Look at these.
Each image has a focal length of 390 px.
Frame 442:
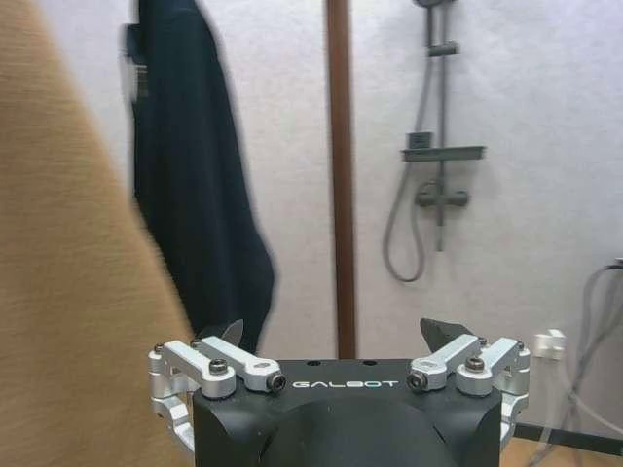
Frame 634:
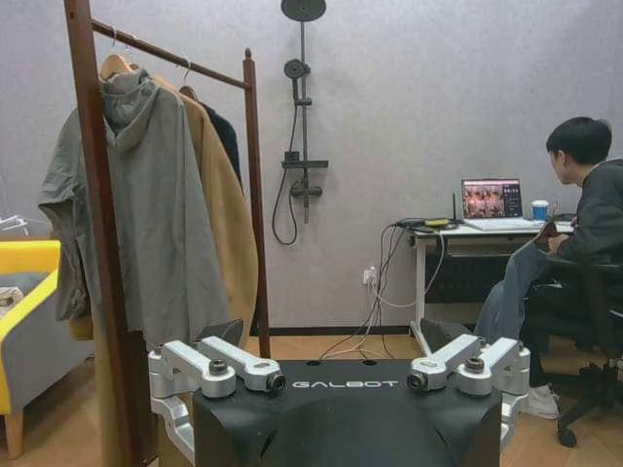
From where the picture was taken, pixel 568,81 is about 2.24 metres away.
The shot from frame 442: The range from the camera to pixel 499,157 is 1.38 metres.
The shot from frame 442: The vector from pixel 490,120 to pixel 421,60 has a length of 0.34 metres.
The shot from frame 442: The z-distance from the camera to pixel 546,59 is 1.29 metres.
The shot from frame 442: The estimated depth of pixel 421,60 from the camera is 1.42 metres.
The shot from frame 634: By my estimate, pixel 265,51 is 2.26 metres from the camera.
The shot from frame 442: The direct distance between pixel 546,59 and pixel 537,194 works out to 0.46 metres.
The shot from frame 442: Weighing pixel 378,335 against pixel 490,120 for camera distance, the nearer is pixel 490,120.
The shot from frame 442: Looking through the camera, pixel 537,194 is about 1.36 metres away.
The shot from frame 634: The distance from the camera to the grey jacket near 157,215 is 0.92 metres.
